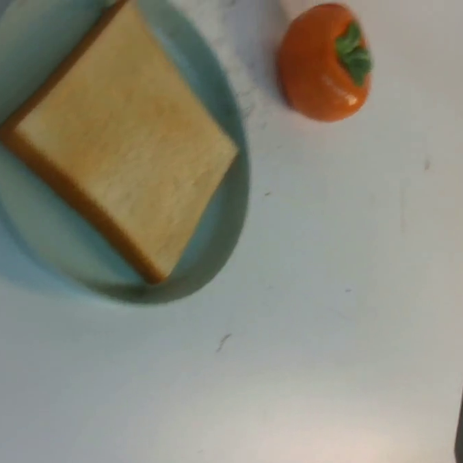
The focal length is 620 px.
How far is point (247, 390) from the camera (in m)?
0.441
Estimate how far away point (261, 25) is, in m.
0.504
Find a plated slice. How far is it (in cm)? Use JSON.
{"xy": [115, 134], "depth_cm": 32.0}
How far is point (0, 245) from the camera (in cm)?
28.9
